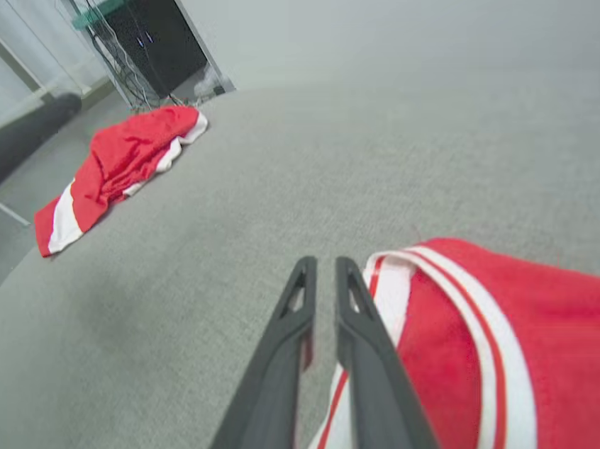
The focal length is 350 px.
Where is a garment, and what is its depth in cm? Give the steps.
Pixel: (136, 146)
Endpoints: (35, 226), (189, 107)
Size in pixels = √((189 - 35)² + (226 - 107)²) = 195 px
True size ≈ 24.1 cm
Distance from the camera = focal length × true size / size in pixels = 350 × 24.1 / 195 = 43.3 cm
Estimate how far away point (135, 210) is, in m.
0.370
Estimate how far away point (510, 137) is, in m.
0.237
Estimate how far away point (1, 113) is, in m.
2.075
